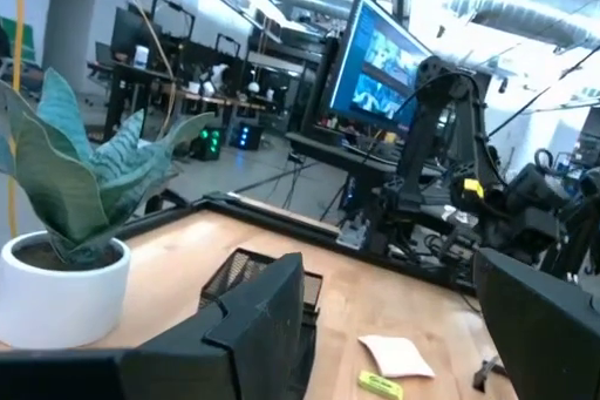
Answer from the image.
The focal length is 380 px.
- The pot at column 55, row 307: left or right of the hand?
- left
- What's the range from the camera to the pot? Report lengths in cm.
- 31.7 centimeters
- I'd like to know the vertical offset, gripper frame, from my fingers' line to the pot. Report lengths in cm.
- down 14.2 centimeters
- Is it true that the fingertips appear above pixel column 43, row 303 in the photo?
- yes
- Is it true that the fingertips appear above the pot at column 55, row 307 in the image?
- yes
